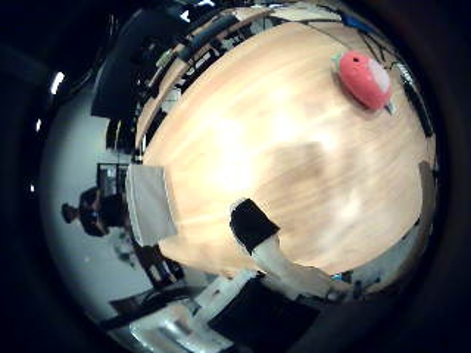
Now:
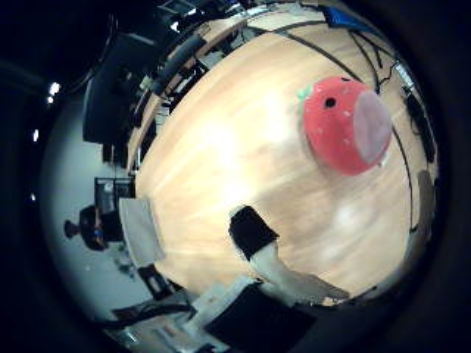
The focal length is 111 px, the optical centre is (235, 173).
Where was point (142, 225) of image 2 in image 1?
[152, 195]
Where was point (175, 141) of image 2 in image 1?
[205, 99]
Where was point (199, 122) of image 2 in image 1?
[237, 77]
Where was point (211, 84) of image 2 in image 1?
[246, 51]
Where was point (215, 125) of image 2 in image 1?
[257, 77]
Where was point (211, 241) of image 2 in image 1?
[251, 192]
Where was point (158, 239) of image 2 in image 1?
[170, 211]
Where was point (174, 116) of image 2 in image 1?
[201, 80]
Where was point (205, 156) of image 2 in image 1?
[247, 102]
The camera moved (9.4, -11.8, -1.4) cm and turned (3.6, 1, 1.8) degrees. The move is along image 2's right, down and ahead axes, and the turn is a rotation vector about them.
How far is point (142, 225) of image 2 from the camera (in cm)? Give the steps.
Match in image 1: (152, 195)
Lens distortion: too large to triangulate
Depth ≈ 38.5 cm
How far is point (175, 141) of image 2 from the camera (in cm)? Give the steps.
Match in image 1: (205, 99)
Lens distortion: too large to triangulate
Depth ≈ 35.3 cm
